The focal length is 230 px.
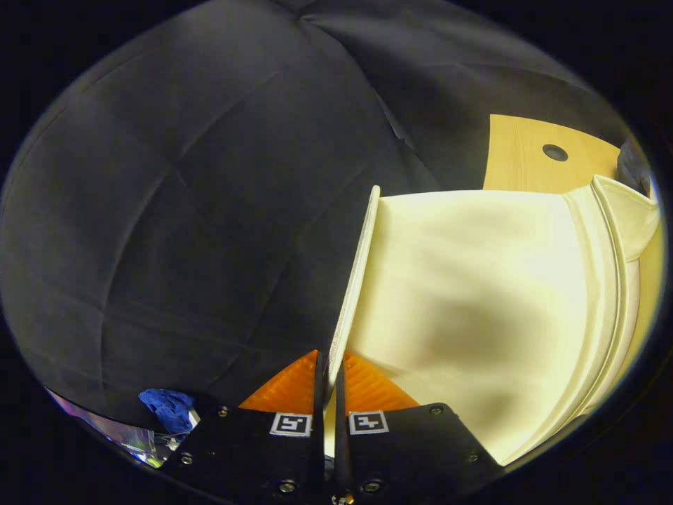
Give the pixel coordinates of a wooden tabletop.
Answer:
(533, 158)

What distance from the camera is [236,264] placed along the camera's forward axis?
1.408 ft

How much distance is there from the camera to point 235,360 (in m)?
0.486

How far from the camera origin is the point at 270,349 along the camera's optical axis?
0.556 meters

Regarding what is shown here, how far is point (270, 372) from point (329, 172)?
65.6 cm

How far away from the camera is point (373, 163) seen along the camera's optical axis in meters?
0.591

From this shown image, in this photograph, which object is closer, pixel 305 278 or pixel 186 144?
pixel 186 144

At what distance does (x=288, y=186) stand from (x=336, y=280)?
0.329 metres

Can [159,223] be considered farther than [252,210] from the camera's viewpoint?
No

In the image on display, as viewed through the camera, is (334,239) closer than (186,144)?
No

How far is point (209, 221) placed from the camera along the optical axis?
1.199 feet

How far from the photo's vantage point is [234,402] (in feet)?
1.692

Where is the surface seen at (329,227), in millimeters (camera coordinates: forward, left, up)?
(566, 16, 71)

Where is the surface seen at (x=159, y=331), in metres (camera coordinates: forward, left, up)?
(0.332, 0.353, -0.177)

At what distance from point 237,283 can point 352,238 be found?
33.3cm

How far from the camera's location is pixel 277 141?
39.8cm

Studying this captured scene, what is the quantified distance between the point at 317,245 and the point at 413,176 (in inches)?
18.15

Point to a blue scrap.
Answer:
(167, 408)

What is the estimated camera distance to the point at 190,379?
402mm
